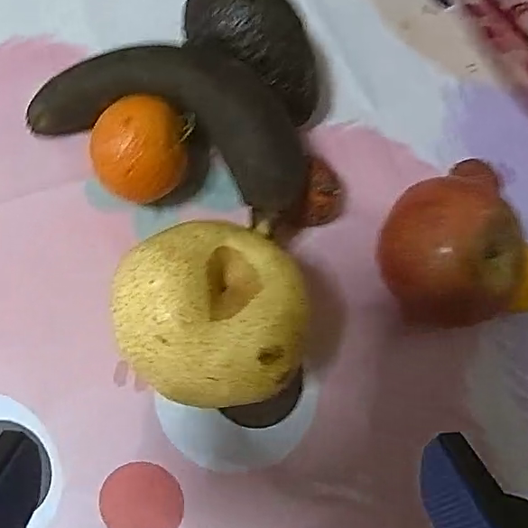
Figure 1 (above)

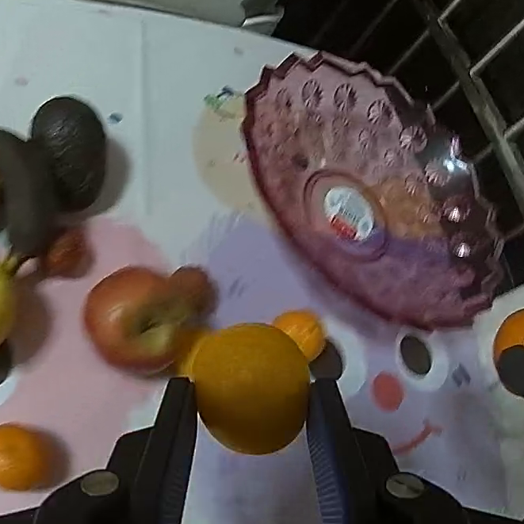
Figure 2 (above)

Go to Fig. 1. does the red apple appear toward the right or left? right
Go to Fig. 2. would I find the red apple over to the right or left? left
